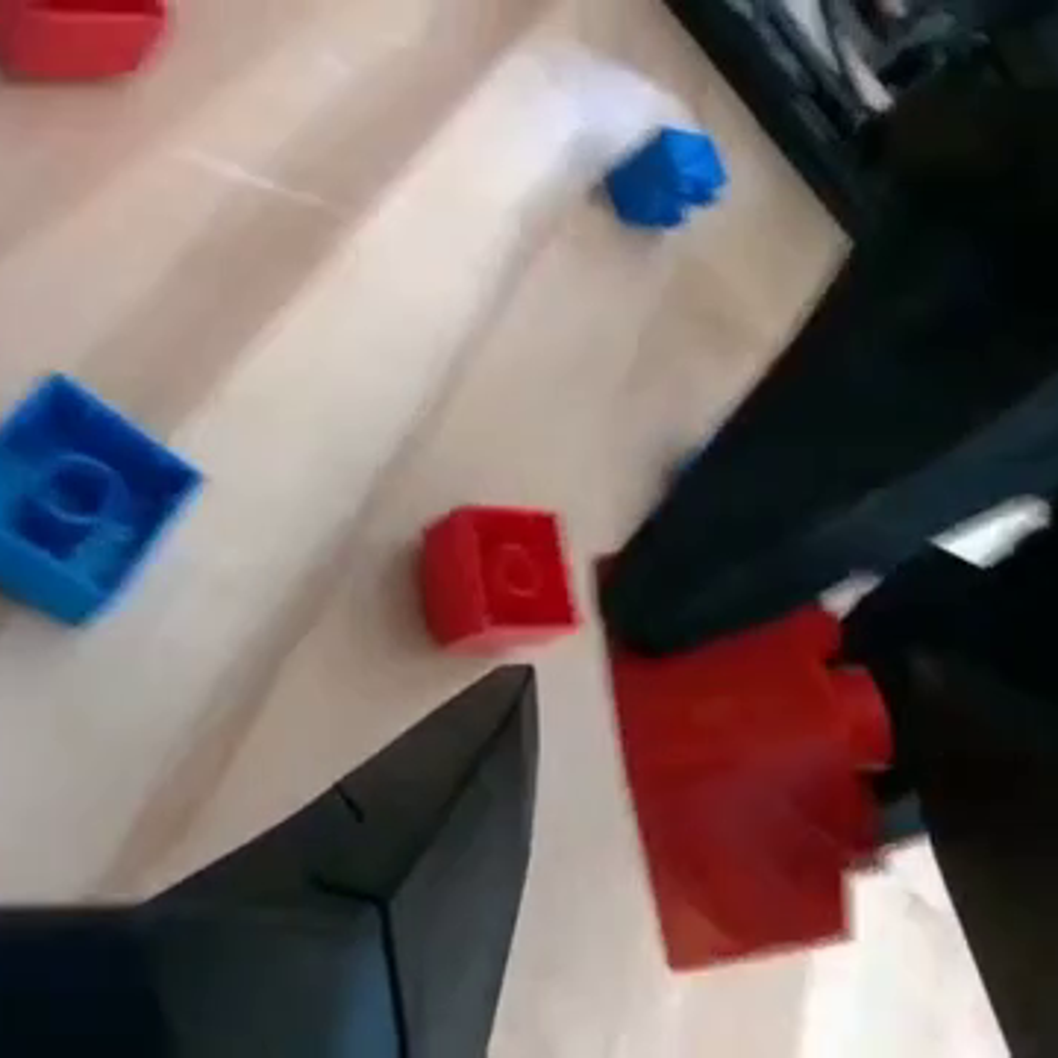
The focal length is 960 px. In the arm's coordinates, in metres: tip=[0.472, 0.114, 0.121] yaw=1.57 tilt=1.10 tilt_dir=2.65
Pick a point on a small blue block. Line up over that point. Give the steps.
Small blue block: at (57, 504)
Where the gripper would land: (712, 695)
Gap right in the picture ≈ -0.056 m
Gap up in the picture ≈ 0.050 m
Picture right, in the arm's axes = (cos(yaw), sin(yaw)) = (cos(1.57), sin(1.57)) = (0.001, 1.000)
Picture up, in the arm's axes = (-sin(yaw), cos(yaw)) = (-1.000, 0.001)
Move = gap right × picture right + gap up × picture up = -0.056 × (0.001, 1.000) + 0.050 × (-1.000, 0.001) = (-0.050, -0.056) m
Goal = tip + move = (0.472, 0.114) + (-0.050, -0.056) = (0.422, 0.058) m
Distance to move = √((-0.050)² + (-0.056)²) = 0.075 m
Lined up before moving (within 0.02 m)? 0.075 ≥ 0.02, so no
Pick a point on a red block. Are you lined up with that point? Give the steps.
Red block: at (492, 559)
Where the gripper would land: (712, 695)
Gap right in the picture ≈ 0.036 m (as if seen from straight overhead; perspective puts the point's pixel left of the landing spot)
Gap up in the picture ≈ 0.074 m
Picture right, in the arm's axes = (cos(yaw), sin(yaw)) = (cos(1.57), sin(1.57)) = (0.001, 1.000)
Picture up, in the arm's axes = (-sin(yaw), cos(yaw)) = (-1.000, 0.001)
Move = gap right × picture right + gap up × picture up = 0.036 × (0.001, 1.000) + 0.074 × (-1.000, 0.001) = (-0.074, 0.036) m
Goal = tip + move = (0.472, 0.114) + (-0.074, 0.036) = (0.398, 0.150) m
Distance to move = √((-0.074)² + 0.036²) = 0.082 m
Lined up (within 0.02 m)? 0.082 ≥ 0.02, so no
